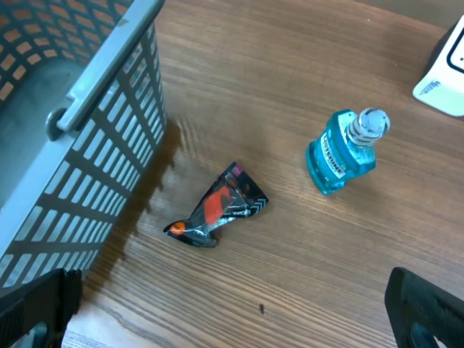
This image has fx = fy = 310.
Is the blue bottle at 340,154 in the direction the gripper goes when it moves left in the camera image? -> no
If you trim the photo inward from its left edge, which gets cut off first, the blue bottle at 340,154 or the black-red packet at 235,199? -> the black-red packet
